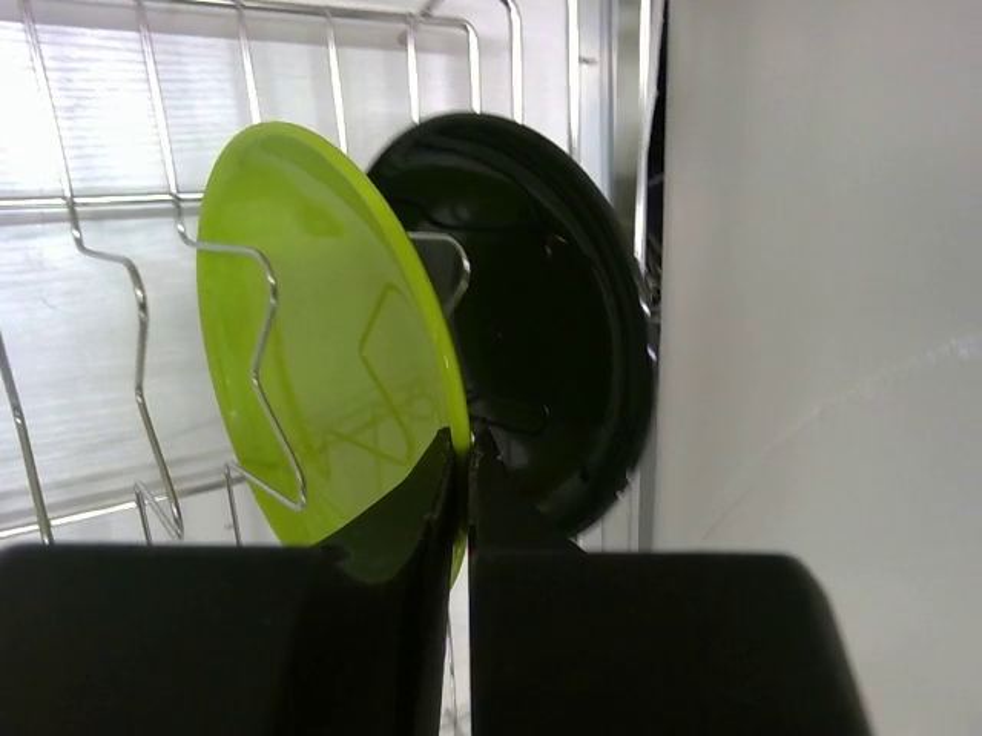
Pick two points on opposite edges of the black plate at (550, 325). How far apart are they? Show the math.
Real size ≈ 12.3 cm
Opposite edges: (458, 114), (618, 491)
Size in the image = sqrt((618 - 458)^2 + (491 - 114)^2) = 410 px
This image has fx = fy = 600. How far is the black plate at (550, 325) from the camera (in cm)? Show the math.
Distance = focal length * real size / size in the image = 600 * 12.3 / 410 = 18.0 cm
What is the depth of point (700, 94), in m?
0.347
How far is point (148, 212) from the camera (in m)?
0.222
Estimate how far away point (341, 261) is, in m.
0.176
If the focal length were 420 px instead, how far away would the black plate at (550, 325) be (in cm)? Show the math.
Distance = focal length * real size / size in the image = 420 * 12.3 / 410 = 12.6 cm
